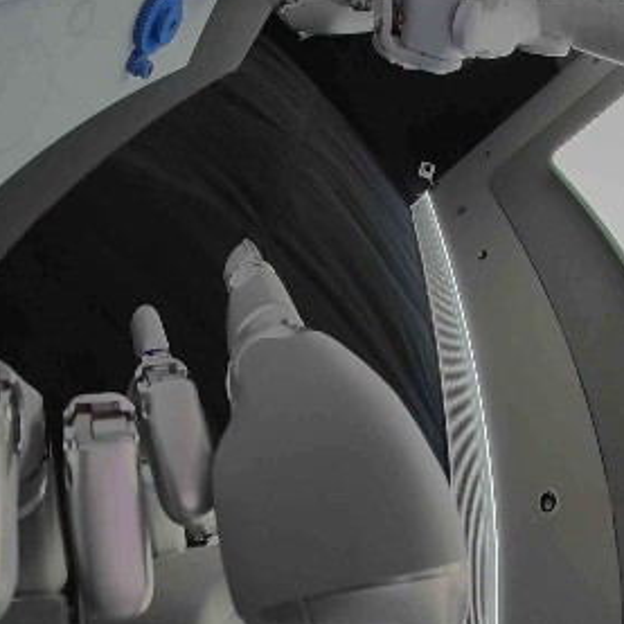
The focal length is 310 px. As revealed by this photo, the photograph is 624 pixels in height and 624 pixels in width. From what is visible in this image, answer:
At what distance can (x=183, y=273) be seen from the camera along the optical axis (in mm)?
637

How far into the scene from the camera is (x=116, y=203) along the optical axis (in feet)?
1.86

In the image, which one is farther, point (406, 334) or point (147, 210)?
point (406, 334)

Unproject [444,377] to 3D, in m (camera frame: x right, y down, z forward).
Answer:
(0.842, 0.299, 1.833)

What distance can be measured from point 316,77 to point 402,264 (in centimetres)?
174.6

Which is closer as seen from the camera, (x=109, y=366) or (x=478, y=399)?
(x=109, y=366)

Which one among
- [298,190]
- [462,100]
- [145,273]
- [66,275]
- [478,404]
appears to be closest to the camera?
[66,275]

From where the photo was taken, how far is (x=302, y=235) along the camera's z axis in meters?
1.14

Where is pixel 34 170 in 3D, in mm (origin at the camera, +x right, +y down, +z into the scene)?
(-222, -109, 175)

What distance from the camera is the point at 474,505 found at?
1.25m

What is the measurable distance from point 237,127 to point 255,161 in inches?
5.97

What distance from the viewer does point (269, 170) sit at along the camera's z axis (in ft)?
3.82

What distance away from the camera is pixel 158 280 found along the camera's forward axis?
1.896 ft

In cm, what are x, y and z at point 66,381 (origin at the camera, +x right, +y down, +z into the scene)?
(-37.6, 7.8, 35.8)

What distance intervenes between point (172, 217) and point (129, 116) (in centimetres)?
39.8

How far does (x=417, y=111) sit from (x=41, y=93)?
3456 mm

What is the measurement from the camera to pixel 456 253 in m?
2.46

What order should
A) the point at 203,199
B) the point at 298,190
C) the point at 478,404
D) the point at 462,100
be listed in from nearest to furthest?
the point at 203,199 < the point at 298,190 < the point at 478,404 < the point at 462,100

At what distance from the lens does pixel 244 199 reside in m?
0.95

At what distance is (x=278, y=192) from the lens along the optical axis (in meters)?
1.14

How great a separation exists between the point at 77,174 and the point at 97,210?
1.108ft

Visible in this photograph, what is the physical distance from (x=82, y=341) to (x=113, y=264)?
0.15 m

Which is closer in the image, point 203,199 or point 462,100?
point 203,199
